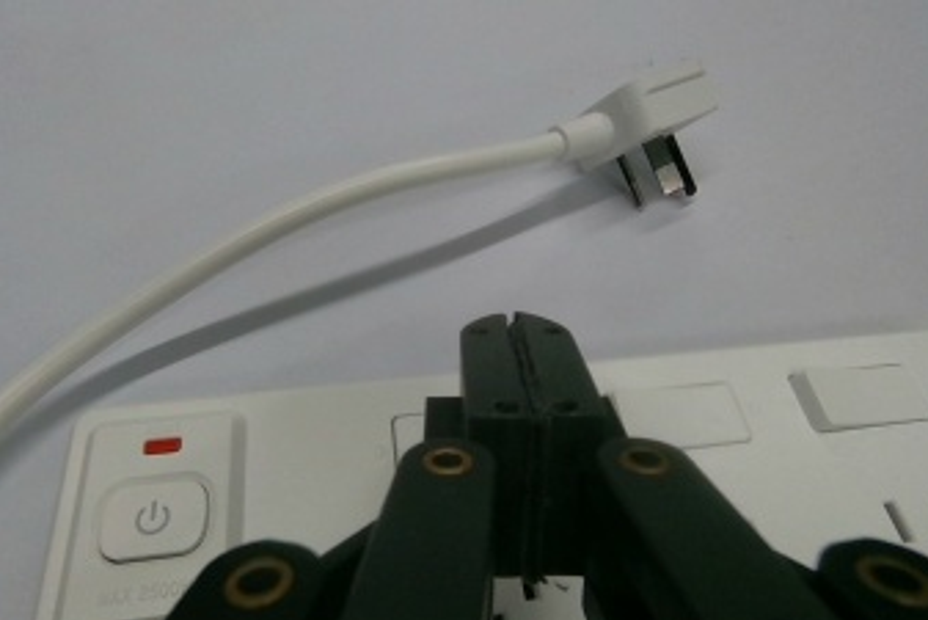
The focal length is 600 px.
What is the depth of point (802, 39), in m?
0.251
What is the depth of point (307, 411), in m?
0.120
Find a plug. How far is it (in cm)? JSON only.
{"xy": [662, 103], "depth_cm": 16.8}
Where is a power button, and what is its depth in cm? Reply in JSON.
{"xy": [155, 516], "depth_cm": 10.5}
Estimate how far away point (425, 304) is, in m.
0.167
